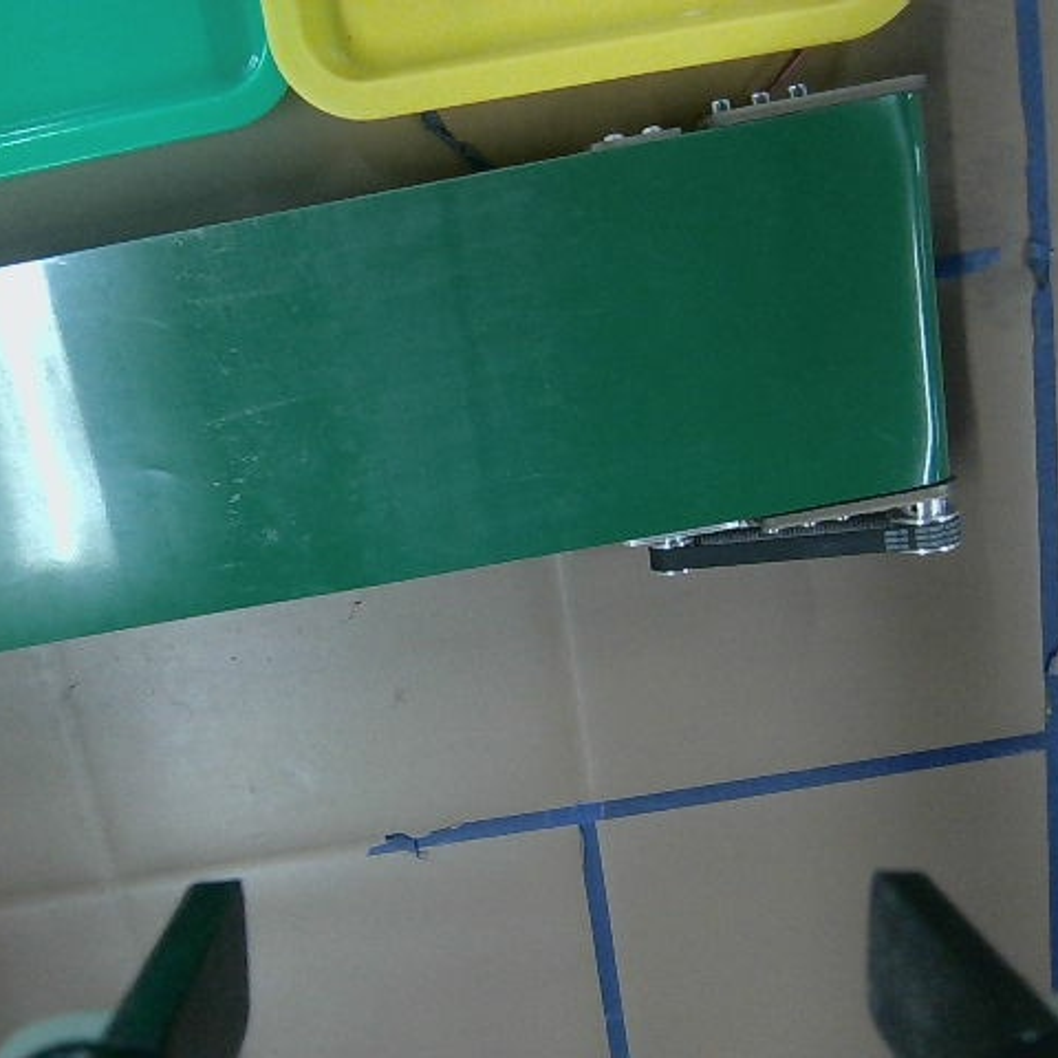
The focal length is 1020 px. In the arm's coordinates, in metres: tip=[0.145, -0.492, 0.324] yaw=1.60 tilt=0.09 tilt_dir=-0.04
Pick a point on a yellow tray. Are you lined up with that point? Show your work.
Yellow tray: at (362, 56)
Spot straight below the gripper: (511, 559)
Offset right in the image ≈ -0.059 m
Offset up in the image ≈ 0.208 m
Image right, in the arm's axes = (cos(yaw), sin(yaw)) = (cos(1.60), sin(1.60)) = (-0.029, 1.000)
Image up, in the arm's axes = (-sin(yaw), cos(yaw)) = (-1.000, -0.029)
Move = offset right × image right + offset up × image up = -0.059 × (-0.029, 1.000) + 0.208 × (-1.000, -0.029) = (-0.206, -0.065) m
Goal = tip + move = (0.145, -0.492) + (-0.206, -0.065) = (-0.061, -0.557) m
Length of the move = √((-0.206)² + (-0.065)²) = 0.216 m
Lined up (within 0.02 m)? 0.216 ≥ 0.02, so no
